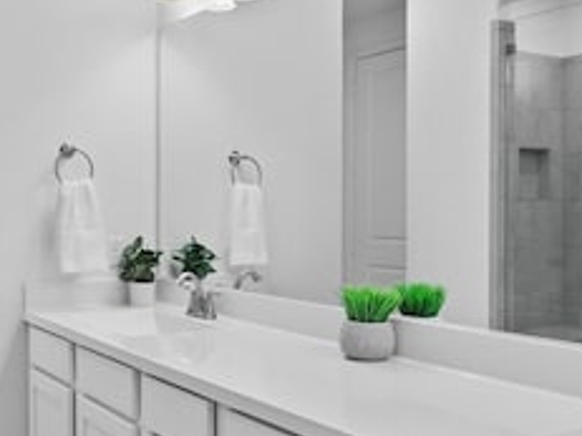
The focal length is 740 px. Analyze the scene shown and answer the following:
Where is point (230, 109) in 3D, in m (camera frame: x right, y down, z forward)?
(-0.22, -0.38, 2.58)

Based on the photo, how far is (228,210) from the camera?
2.57 metres

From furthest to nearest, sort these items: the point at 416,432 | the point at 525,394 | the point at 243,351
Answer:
1. the point at 243,351
2. the point at 525,394
3. the point at 416,432

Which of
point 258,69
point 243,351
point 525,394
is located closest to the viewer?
point 525,394

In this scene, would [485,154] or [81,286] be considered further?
[81,286]

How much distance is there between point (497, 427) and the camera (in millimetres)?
1382

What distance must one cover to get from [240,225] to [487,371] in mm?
1023

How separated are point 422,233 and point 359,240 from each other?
0.20 metres

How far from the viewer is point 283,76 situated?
239cm

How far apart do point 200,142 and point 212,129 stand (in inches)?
3.2

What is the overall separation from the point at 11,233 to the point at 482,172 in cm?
158

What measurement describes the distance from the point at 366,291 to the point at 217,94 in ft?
3.40

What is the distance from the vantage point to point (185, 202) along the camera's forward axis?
9.01 ft

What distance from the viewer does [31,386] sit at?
2.47 meters

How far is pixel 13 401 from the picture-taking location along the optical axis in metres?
2.51

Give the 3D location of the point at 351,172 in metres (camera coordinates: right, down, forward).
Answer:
(0.15, -0.13, 2.12)

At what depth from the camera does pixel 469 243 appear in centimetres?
185

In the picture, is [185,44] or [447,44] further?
[185,44]

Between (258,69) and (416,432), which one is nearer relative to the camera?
(416,432)

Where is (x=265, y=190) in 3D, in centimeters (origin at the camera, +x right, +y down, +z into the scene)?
(-10, -9, 246)

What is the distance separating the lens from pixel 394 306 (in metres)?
1.90

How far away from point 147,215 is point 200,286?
0.47m

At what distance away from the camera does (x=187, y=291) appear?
272 cm
